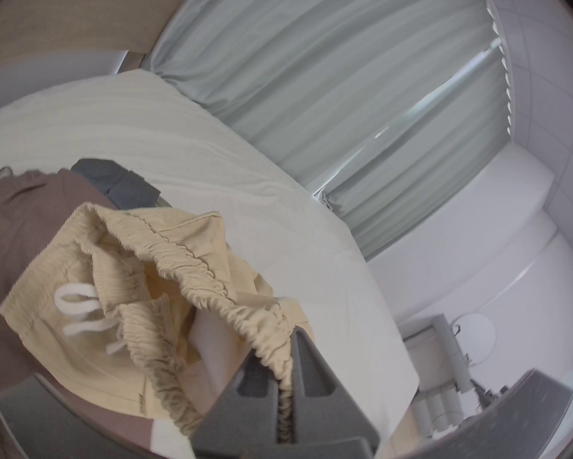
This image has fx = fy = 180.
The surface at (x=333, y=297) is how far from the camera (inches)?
23.1
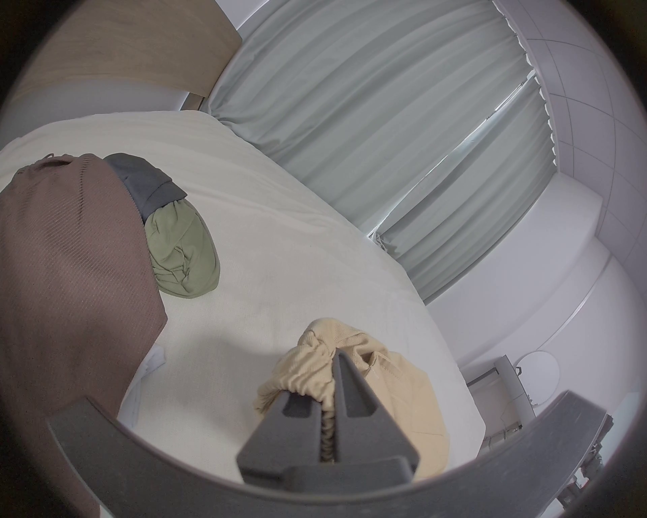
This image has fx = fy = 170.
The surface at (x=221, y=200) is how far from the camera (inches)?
13.3
